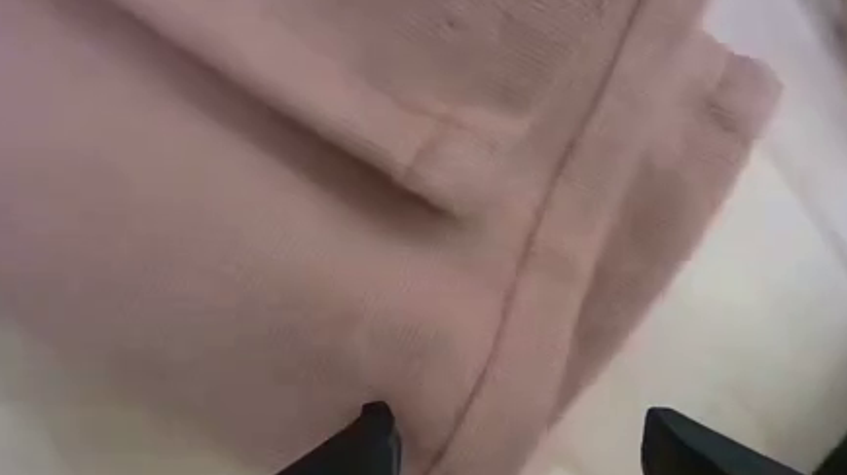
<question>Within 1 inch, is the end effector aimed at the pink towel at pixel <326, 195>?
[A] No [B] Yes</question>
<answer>A</answer>
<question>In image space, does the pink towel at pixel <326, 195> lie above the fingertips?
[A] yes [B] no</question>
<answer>A</answer>
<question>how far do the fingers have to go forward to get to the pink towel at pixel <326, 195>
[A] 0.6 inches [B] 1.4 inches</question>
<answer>B</answer>
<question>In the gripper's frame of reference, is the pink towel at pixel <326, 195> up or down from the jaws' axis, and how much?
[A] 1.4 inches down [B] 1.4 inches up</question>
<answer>B</answer>
